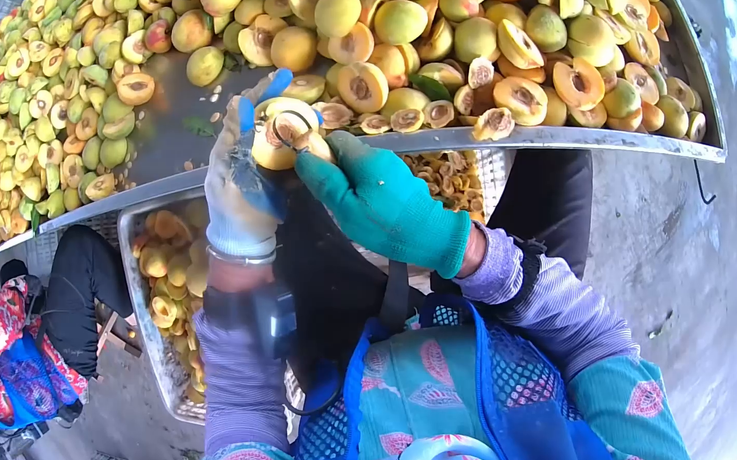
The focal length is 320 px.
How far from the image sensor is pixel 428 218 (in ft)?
0.701

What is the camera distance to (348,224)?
217 mm

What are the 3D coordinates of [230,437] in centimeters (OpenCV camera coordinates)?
(-12.8, 19.3, 23.1)

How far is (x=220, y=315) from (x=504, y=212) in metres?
0.393

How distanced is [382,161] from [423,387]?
0.557ft

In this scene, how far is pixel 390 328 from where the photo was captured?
1.107 ft

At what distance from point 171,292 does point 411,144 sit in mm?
555

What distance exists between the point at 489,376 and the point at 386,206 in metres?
0.135

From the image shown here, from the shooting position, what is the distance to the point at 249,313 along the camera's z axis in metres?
0.249

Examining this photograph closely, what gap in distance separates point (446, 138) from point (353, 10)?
16.3cm

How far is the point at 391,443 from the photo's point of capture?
184mm

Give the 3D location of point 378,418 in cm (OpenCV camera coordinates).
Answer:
(0.9, 13.7, 20.2)

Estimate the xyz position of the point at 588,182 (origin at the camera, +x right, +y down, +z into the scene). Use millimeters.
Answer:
(320, -75, 378)

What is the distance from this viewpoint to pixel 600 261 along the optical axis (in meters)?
0.717

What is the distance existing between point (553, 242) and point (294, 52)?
40.6cm

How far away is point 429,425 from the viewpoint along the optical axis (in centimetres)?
19.0

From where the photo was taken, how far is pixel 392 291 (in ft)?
1.280

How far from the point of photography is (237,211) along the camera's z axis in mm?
216
